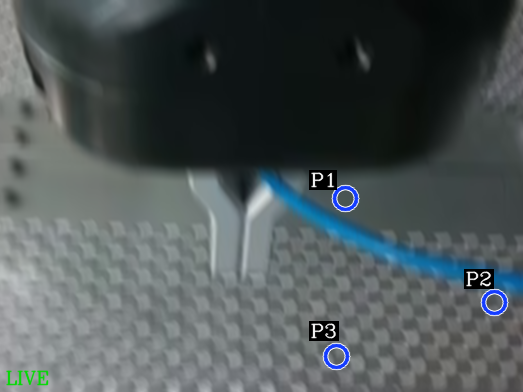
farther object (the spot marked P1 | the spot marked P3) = the spot marked P1
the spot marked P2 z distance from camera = 19.6 inches
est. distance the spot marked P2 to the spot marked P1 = 5.0 inches
